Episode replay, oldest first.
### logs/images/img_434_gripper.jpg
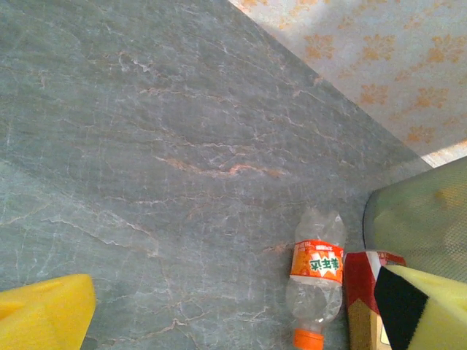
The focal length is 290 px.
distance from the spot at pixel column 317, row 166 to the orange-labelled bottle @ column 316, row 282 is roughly 192 millimetres
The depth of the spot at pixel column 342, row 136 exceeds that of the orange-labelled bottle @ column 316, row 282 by 195 millimetres.
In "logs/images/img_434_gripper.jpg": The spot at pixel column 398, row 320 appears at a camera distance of 79 millimetres.
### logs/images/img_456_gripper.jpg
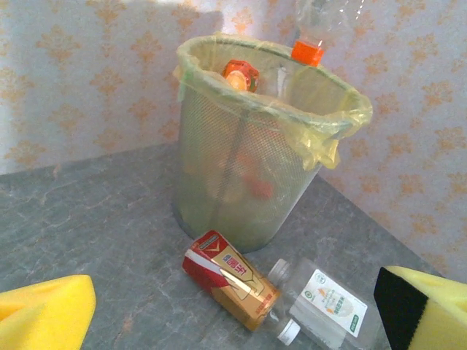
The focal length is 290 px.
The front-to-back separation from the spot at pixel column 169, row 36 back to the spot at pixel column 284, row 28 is 168 millimetres.
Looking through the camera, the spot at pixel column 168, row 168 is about 622 millimetres away.
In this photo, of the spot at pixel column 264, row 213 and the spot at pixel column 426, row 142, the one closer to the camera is the spot at pixel column 264, row 213.
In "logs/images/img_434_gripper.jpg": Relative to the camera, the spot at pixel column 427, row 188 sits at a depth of 389 millimetres.
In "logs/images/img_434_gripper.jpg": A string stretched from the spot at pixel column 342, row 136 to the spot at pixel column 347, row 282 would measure 249 millimetres.
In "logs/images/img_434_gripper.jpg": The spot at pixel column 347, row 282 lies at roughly 378 millimetres from the camera.
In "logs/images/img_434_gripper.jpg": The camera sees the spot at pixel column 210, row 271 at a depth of 305 millimetres.
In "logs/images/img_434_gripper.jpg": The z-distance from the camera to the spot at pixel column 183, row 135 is 343 millimetres.
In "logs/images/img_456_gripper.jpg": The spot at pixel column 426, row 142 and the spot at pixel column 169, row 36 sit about 563 millimetres from each other.
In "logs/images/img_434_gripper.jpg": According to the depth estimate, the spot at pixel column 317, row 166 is 445 millimetres from the camera.
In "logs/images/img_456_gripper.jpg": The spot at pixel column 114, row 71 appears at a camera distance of 508 millimetres.
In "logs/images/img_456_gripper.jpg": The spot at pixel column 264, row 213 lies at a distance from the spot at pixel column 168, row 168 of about 276 millimetres.
